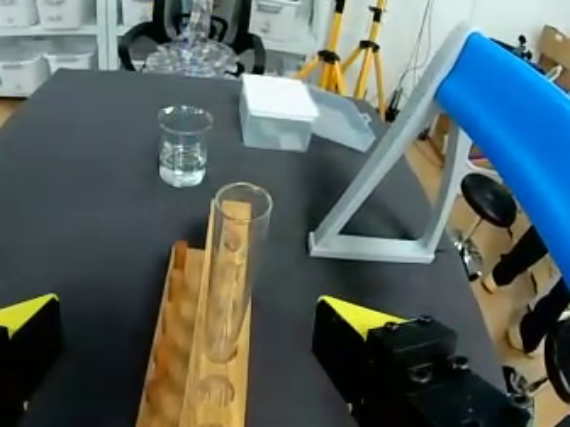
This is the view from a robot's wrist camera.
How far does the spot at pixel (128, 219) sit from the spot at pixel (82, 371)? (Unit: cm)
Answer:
18.4 cm
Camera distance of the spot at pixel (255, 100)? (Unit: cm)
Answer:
50.0 cm
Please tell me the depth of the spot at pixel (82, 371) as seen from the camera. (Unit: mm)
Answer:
236 mm
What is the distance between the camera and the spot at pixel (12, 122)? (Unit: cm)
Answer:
43.9 cm
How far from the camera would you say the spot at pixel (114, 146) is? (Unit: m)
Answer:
0.454 m
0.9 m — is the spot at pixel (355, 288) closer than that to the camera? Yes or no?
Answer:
Yes
